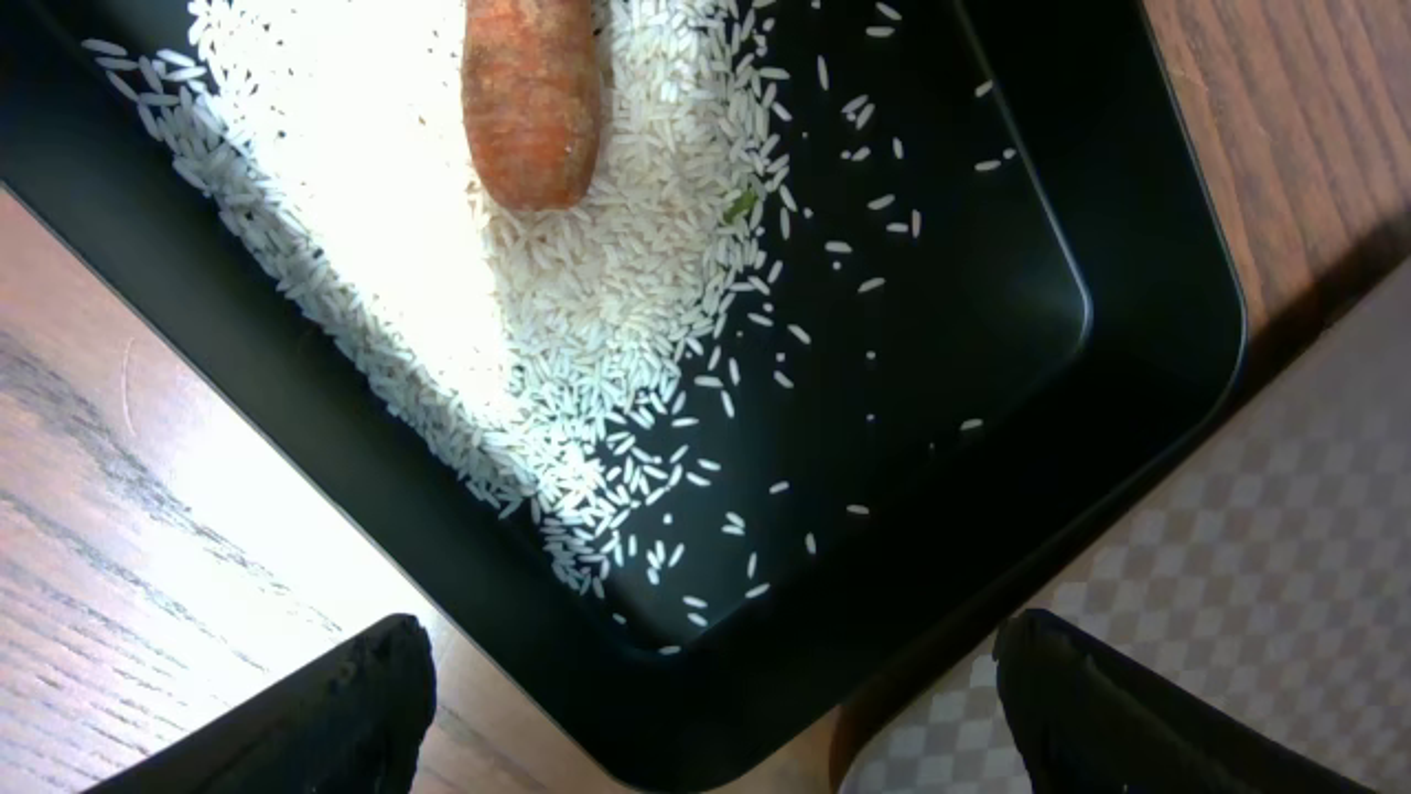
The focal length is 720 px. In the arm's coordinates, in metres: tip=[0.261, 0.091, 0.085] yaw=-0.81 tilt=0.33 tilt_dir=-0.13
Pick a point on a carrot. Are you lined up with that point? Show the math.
Carrot: pixel (532, 89)
Spot straight below the gripper: (614, 441)
Gap right in the picture ≈ -0.017 m
Gap up in the picture ≈ 0.079 m
Picture right, in the arm's axes = (cos(yaw), sin(yaw)) = (cos(-0.81), sin(-0.81)) = (0.689, -0.724)
Picture up, in the arm's axes = (-sin(yaw), cos(yaw)) = (0.724, 0.689)
Move = gap right × picture right + gap up × picture up = -0.017 × (0.689, -0.724) + 0.079 × (0.724, 0.689) = (0.045, 0.067) m
Goal = tip + move = (0.261, 0.091) + (0.045, 0.067) = (0.306, 0.158) m
Length of the move = √(0.045² + 0.067²) = 0.081 m
Lined up (within 0.02 m)? 0.081 ≥ 0.02, so no
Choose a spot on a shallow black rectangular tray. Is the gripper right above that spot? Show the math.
Shallow black rectangular tray: pixel (1065, 312)
Spot straight below the gripper: (614, 441)
Gap right in the picture ≈ 0.130 m
Gap up in the picture ≈ 0.031 m
Picture right, in the arm's axes = (cos(yaw), sin(yaw)) = (cos(-0.81), sin(-0.81)) = (0.689, -0.724)
Picture up, in the arm's axes = (-sin(yaw), cos(yaw)) = (0.724, 0.689)
Move = gap right × picture right + gap up × picture up = 0.130 × (0.689, -0.724) + 0.031 × (0.724, 0.689) = (0.112, -0.073) m
Goal = tip + move = (0.261, 0.091) + (0.112, -0.073) = (0.373, 0.018) m
Length of the move = √(0.112² + (-0.073)²) = 0.134 m
Lined up (within 0.02 m)? 0.134 ≥ 0.02, so no
